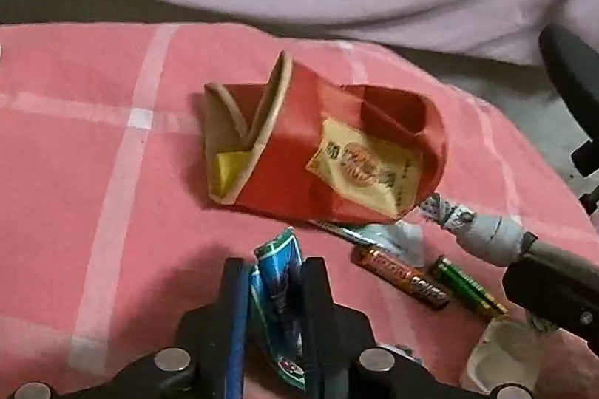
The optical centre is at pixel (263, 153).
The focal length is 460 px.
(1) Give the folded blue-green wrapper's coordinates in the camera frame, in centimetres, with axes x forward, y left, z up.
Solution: (11.5, -0.3, -3.5)
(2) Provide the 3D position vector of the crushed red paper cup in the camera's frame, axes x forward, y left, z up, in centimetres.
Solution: (15.9, -2.1, 0.3)
